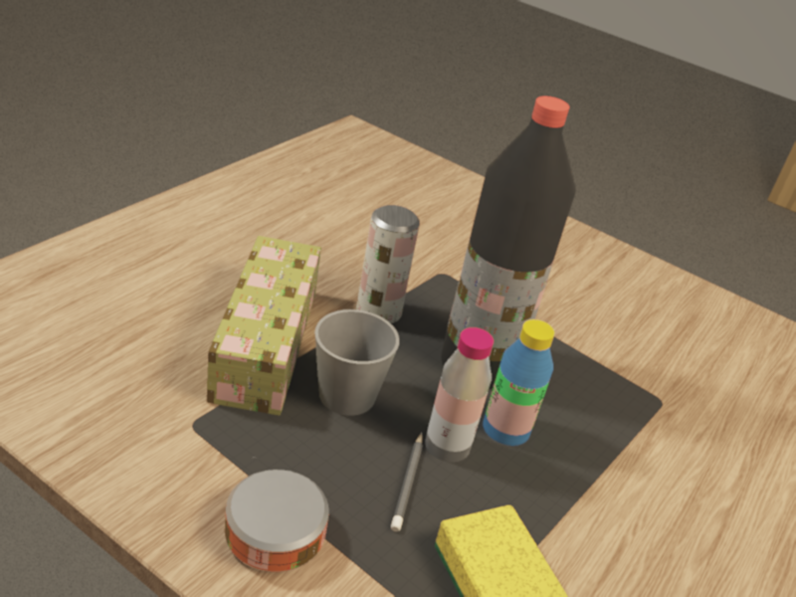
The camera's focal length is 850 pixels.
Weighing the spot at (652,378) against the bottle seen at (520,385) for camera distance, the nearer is the bottle seen at (520,385).
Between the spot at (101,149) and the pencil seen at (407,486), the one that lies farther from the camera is the spot at (101,149).
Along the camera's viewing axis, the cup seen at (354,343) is 87.7cm out.
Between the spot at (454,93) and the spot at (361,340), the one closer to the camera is the spot at (361,340).
